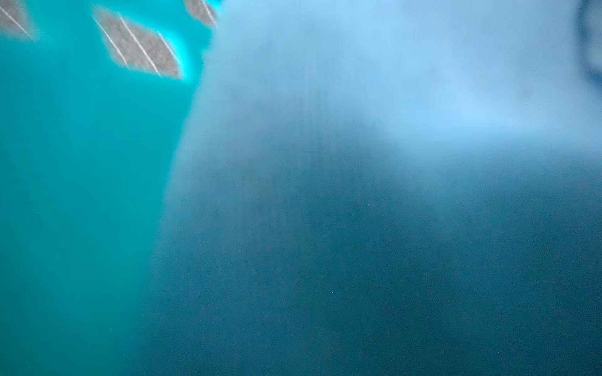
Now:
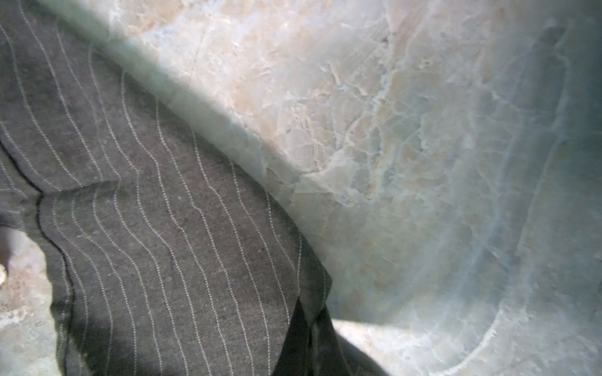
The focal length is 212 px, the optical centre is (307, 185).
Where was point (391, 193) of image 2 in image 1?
out of view
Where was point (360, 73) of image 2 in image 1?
out of view
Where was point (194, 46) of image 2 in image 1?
out of view
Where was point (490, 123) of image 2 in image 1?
out of view
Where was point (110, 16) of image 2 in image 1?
out of view
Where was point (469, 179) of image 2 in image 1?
out of view
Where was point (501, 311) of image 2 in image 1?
out of view
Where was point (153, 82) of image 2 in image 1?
out of view
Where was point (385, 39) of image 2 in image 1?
out of view
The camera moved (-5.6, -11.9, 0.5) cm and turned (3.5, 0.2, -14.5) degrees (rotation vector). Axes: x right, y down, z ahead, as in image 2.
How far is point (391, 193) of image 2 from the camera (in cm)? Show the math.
Match in image 1: out of view, so can't triangulate
Depth by eye ≈ 8.9 cm
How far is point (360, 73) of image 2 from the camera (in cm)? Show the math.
Match in image 1: out of view, so can't triangulate
Depth by eye ≈ 8.8 cm
